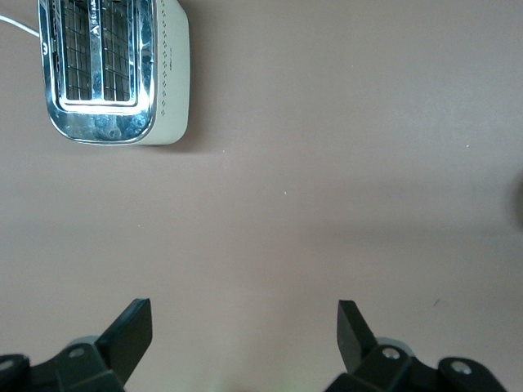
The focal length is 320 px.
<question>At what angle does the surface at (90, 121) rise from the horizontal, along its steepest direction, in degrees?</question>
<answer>approx. 1 degree</answer>
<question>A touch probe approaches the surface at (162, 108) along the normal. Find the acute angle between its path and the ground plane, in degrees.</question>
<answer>approx. 1 degree</answer>
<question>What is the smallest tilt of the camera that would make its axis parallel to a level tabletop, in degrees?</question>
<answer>approx. 80 degrees</answer>
